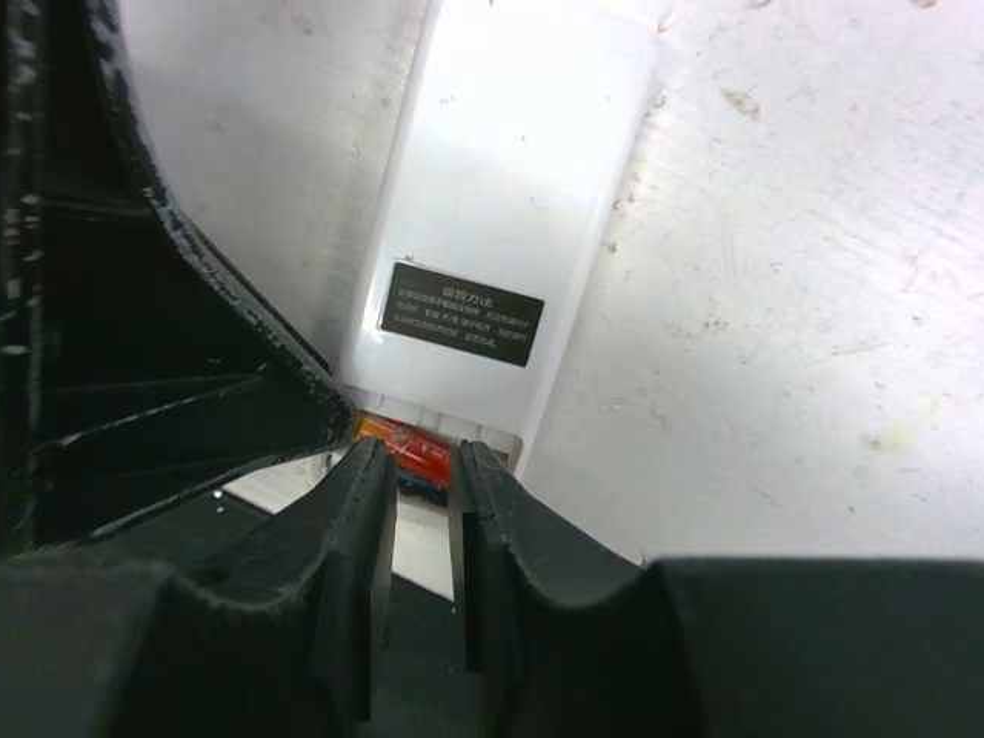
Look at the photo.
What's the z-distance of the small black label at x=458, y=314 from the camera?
16.1 cm.

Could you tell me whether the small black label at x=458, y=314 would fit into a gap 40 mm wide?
Yep.

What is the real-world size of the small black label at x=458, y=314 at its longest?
3.7 cm.

